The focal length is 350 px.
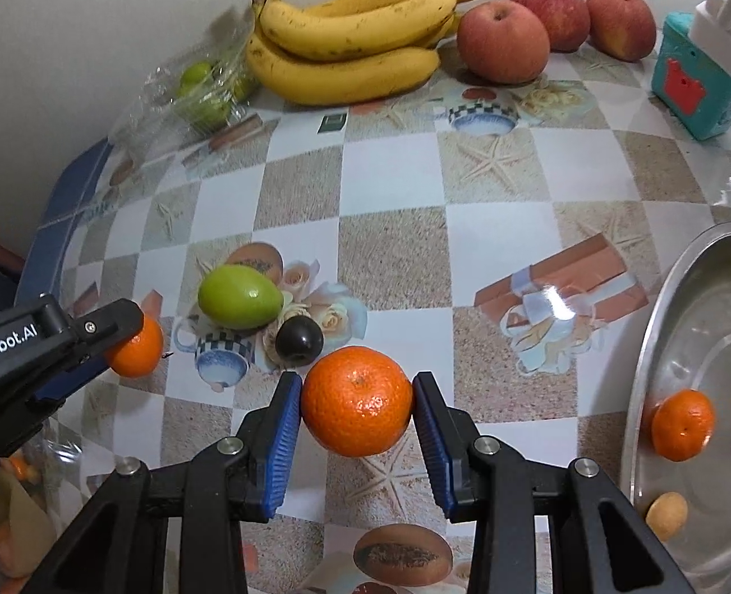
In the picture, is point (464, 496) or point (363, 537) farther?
point (363, 537)

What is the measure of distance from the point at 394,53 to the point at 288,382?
243 millimetres

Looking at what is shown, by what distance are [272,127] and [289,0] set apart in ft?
0.536

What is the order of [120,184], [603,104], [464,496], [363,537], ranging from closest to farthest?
[464,496], [363,537], [603,104], [120,184]

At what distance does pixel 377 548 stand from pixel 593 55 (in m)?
0.417

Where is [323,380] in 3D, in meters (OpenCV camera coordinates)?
(-0.013, 0.027, 0.108)

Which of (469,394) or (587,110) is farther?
(587,110)

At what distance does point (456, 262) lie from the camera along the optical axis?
0.184 meters

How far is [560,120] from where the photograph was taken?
0.630 feet

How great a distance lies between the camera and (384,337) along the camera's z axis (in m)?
0.184

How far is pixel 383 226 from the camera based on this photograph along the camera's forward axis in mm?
203

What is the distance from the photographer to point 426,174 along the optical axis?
0.674ft

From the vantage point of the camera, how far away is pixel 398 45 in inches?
8.23

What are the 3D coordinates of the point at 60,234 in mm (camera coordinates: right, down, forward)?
(-463, -95, 364)

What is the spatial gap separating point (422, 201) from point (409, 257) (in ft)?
0.121

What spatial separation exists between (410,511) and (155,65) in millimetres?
543

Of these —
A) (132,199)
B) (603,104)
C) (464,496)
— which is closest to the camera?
(464,496)

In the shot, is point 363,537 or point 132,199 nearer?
point 363,537

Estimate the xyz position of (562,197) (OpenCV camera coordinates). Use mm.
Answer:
(119, -59, 177)

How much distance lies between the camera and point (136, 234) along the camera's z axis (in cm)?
27.7

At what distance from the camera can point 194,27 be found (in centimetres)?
27.8

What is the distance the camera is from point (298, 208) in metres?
0.226

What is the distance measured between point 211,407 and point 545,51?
0.343 meters
